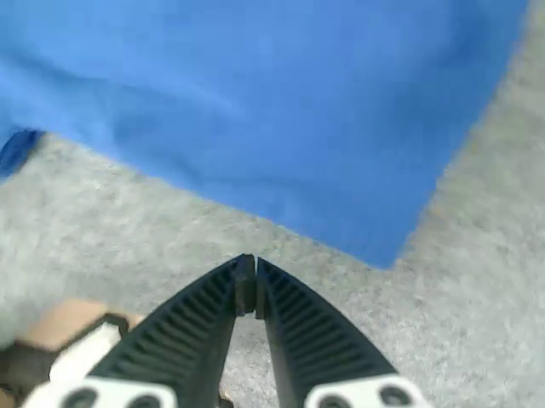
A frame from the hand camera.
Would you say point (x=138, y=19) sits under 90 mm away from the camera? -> No
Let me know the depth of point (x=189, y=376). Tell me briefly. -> 81 mm, roughly.
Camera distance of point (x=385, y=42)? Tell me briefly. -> Roughly 180 mm from the viewpoint.
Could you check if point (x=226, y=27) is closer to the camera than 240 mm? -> Yes
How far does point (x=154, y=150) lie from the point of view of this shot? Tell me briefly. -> It's 205 mm away.
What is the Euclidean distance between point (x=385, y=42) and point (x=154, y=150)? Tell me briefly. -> Approximately 126 mm.
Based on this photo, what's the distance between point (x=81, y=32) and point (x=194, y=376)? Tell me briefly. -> Straight line: 170 mm.
